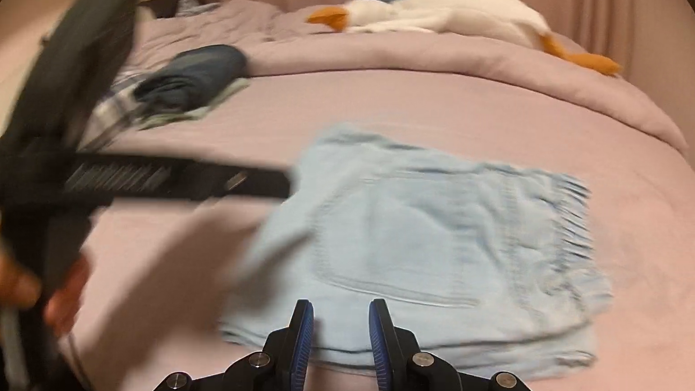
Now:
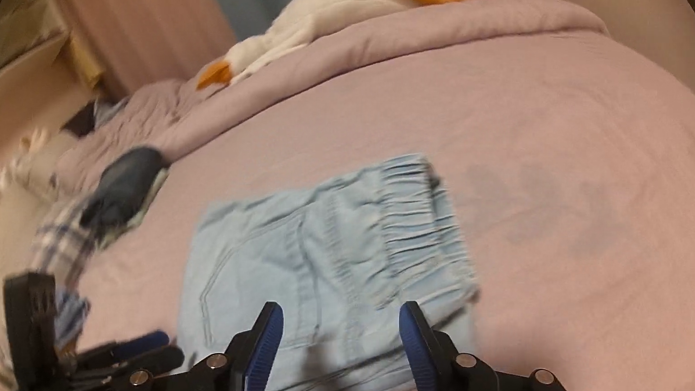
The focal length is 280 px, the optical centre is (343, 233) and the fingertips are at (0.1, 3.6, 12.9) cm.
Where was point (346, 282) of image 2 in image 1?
[513, 260]
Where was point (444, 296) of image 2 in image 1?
[601, 298]
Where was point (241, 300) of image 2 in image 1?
[373, 235]
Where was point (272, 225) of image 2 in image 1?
[427, 175]
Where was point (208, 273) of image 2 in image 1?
[329, 192]
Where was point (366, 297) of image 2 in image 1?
[534, 280]
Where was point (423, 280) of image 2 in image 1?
[590, 280]
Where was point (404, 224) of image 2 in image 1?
[574, 231]
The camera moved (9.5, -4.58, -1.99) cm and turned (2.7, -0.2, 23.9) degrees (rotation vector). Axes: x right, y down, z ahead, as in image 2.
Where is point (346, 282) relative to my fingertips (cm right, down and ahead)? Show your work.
Same point in image 1: (513, 260)
Lens distortion: too large to triangulate
Estimated depth: about 15.9 cm
Right of the camera = (x - centre x) * depth / focal length = (346 - 343) * 15.9 / 280 = 0.2 cm
Down from the camera = (y - centre y) * depth / focal length = (282 - 233) * 15.9 / 280 = 2.8 cm
Offset = (right, down, depth) - fingertips = (0.2, 2.8, 15.9) - (0.1, 3.6, 12.9) = (0.1, -0.8, 3.0) cm
Would the fingertips close on that exact spot? no
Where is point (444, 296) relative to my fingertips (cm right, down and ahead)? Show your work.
Same point in image 1: (601, 298)
Lens distortion: too large to triangulate
Estimated depth: about 13.2 cm
Right of the camera: about 5.1 cm
Down from the camera: about 3.2 cm
Offset = (right, down, depth) - fingertips = (5.1, 3.2, 13.2) - (0.1, 3.6, 12.9) = (5.0, -0.4, 0.3) cm
Would the fingertips close on that exact spot? no
